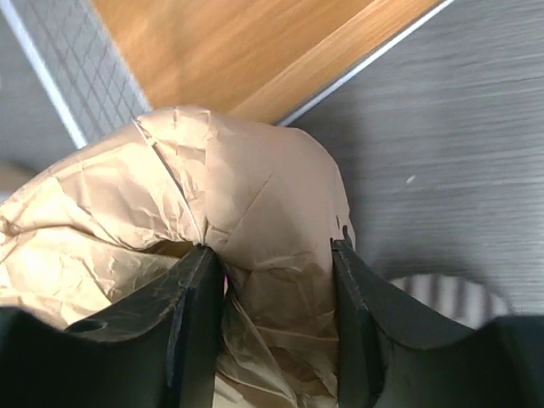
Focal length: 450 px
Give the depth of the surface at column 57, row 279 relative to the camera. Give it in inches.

Around 5.2 in.

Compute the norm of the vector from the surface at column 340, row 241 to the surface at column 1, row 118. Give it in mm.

Around 308 mm.

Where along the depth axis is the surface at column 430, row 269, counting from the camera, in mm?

Around 239 mm.

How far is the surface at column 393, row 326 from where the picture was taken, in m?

Around 0.076 m.

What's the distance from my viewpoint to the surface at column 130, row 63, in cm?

Around 28.0 cm.

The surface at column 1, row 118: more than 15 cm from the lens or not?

Yes.

